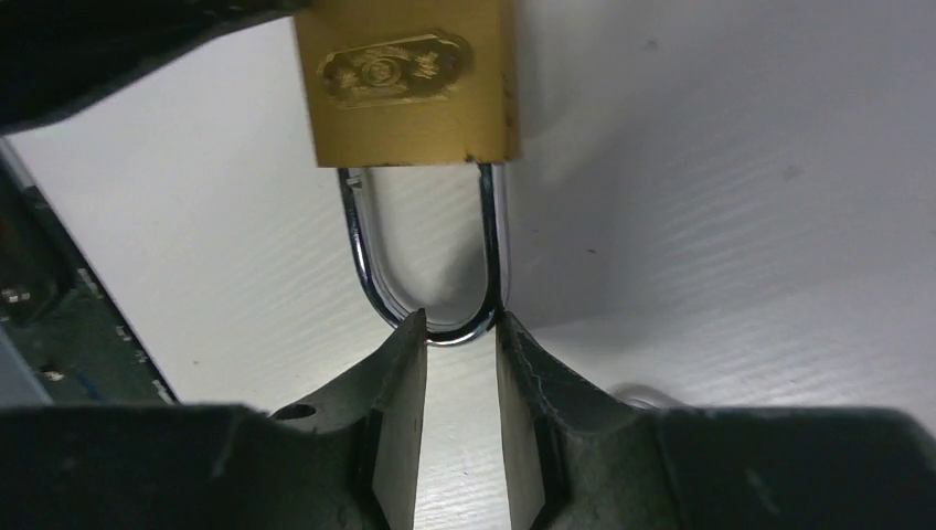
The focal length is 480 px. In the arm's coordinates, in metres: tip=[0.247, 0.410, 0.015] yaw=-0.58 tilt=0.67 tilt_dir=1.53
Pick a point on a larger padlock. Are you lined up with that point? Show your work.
Larger padlock: at (407, 60)
Going straight down, the gripper lands at: (468, 312)
Gap right in the image ≈ -0.009 m
Gap up in the image ≈ 0.074 m
Image right, in the arm's axes = (cos(yaw), sin(yaw)) = (cos(-0.58), sin(-0.58)) = (0.836, -0.548)
Image up, in the arm's axes = (-sin(yaw), cos(yaw)) = (0.548, 0.836)
Move = gap right * image right + gap up * image up = -0.009 * (0.836, -0.548) + 0.074 * (0.548, 0.836) = (0.033, 0.067) m
Goal = tip + move = (0.247, 0.410) + (0.033, 0.067) = (0.280, 0.477) m
Distance to move = sqrt(0.033^2 + 0.067^2) = 0.075 m
Lined up (within 0.02 m)? 0.075 >= 0.02, so no
